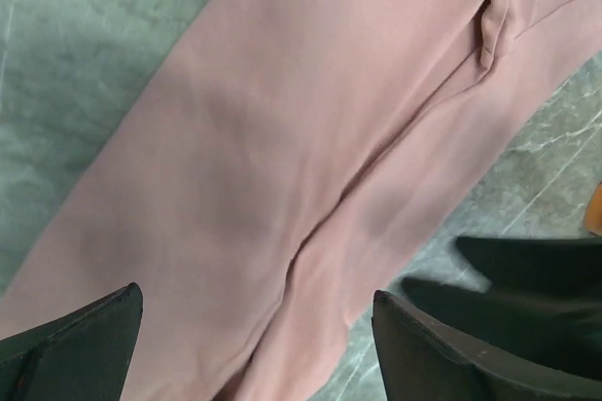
The off-center distance of the cloth at (253, 206) from the gripper centerline is 0.4 centimetres to the left.
